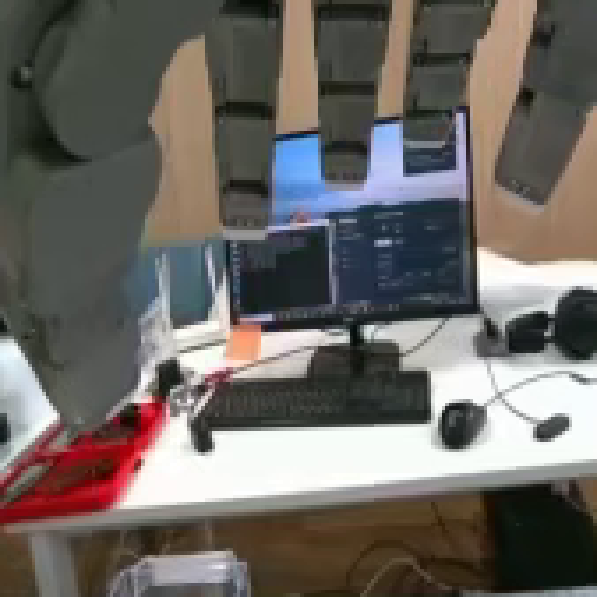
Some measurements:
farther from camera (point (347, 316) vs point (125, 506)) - Point (347, 316)
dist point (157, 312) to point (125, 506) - 490 mm
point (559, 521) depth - 947 mm
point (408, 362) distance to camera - 1041 mm
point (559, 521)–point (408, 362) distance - 387 mm
